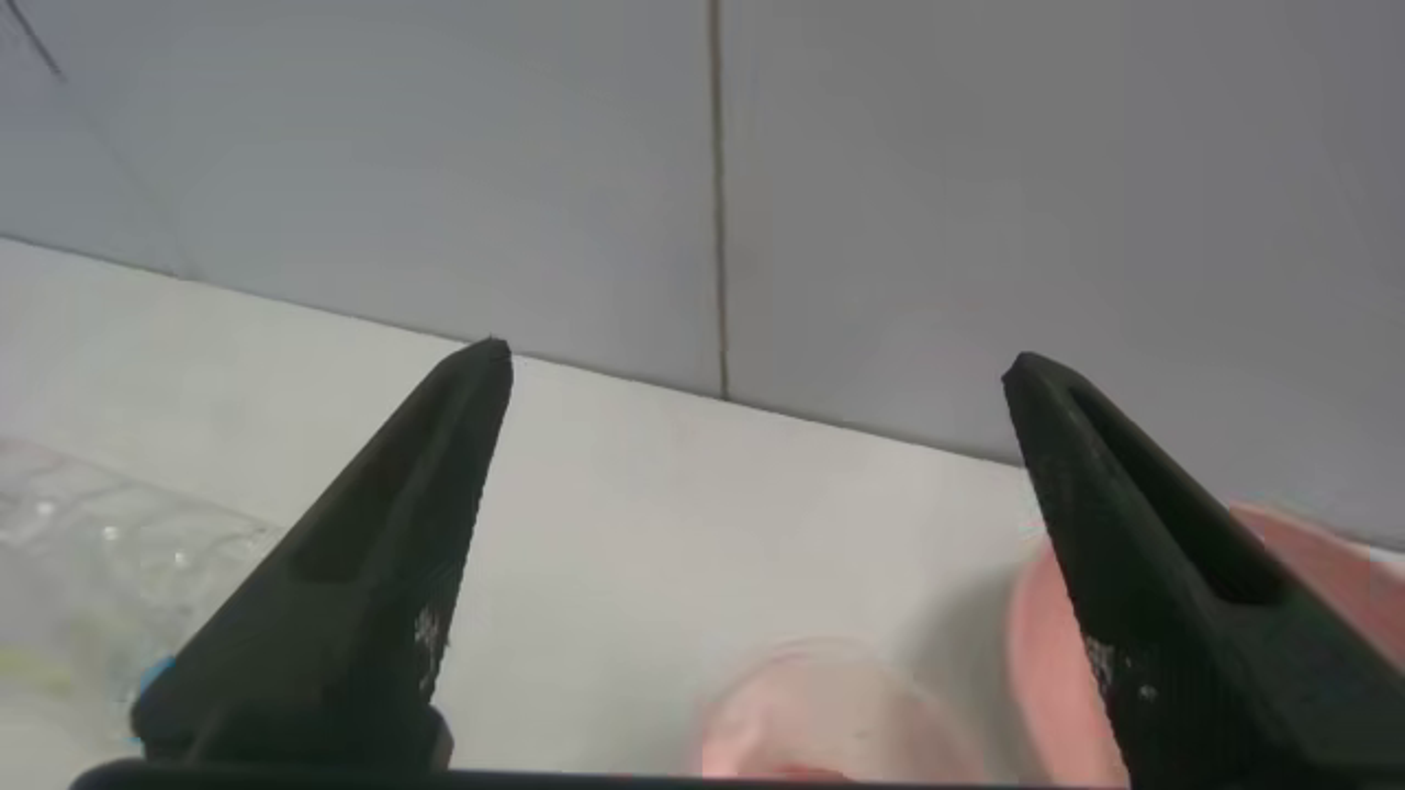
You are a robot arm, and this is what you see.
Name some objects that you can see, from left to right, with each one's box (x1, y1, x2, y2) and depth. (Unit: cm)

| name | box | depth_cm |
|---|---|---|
| clear plastic bottle | [0, 439, 281, 753] | 33.6 |
| pink bowl | [1008, 505, 1405, 786] | 26.3 |

